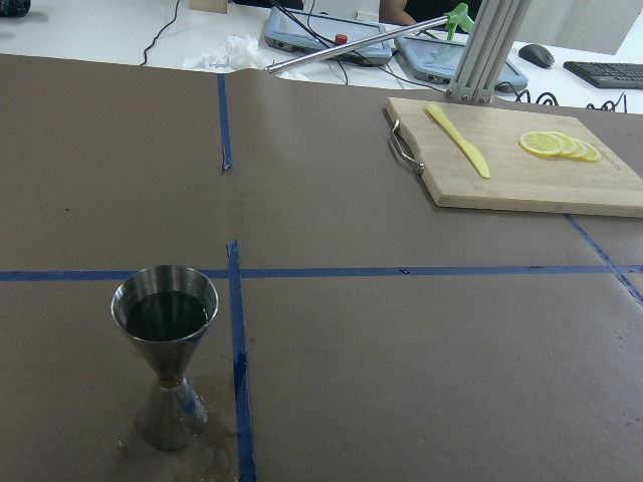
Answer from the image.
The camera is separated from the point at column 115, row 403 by 298 mm.
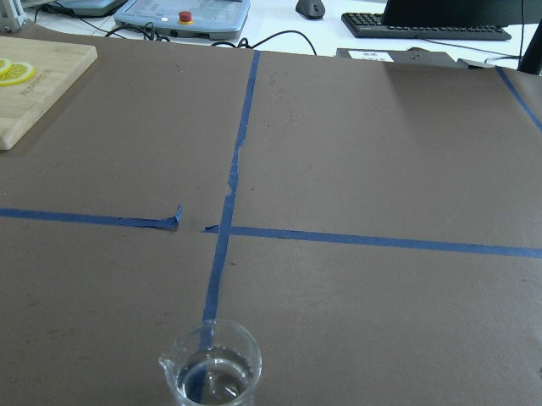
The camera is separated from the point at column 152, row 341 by 272 mm.
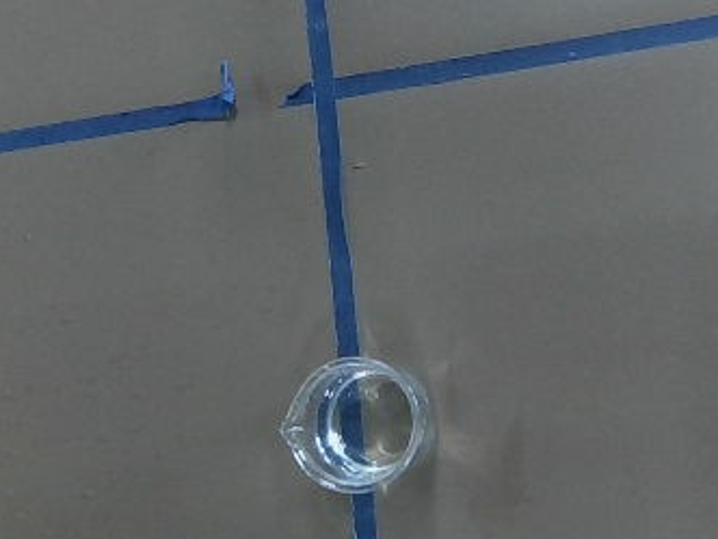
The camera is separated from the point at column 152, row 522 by 453 mm.
